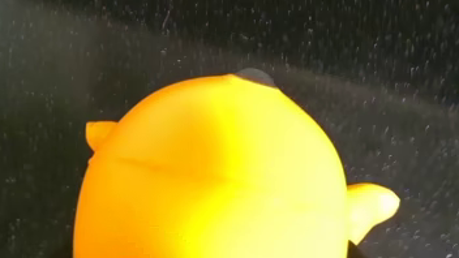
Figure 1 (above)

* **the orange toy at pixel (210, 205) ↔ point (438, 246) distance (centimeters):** 18.3
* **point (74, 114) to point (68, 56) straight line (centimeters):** 3.6
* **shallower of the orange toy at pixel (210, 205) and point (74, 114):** orange toy at pixel (210, 205)
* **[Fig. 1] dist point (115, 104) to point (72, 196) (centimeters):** 5.2
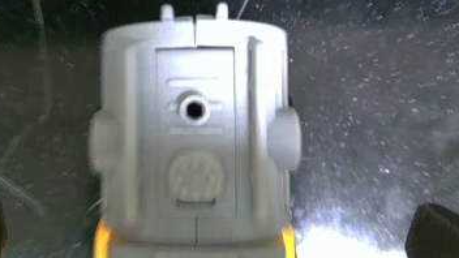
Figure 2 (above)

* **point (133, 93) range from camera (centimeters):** 10.6
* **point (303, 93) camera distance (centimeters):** 16.4
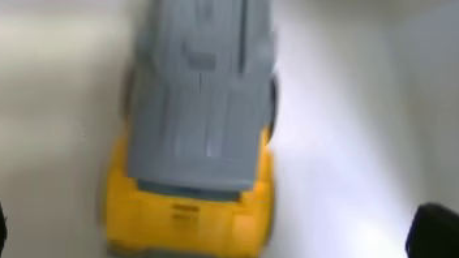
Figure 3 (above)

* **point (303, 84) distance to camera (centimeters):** 22.3
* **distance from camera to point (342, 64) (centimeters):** 23.1
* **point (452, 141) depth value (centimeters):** 18.9
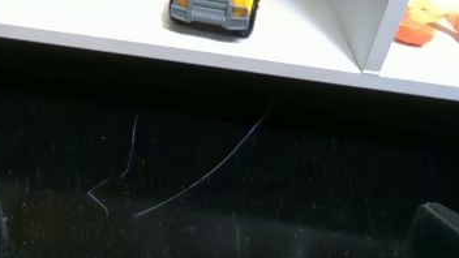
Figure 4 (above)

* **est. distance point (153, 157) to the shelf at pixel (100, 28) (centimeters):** 11.0
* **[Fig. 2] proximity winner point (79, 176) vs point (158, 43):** point (158, 43)
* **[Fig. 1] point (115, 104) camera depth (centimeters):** 22.1
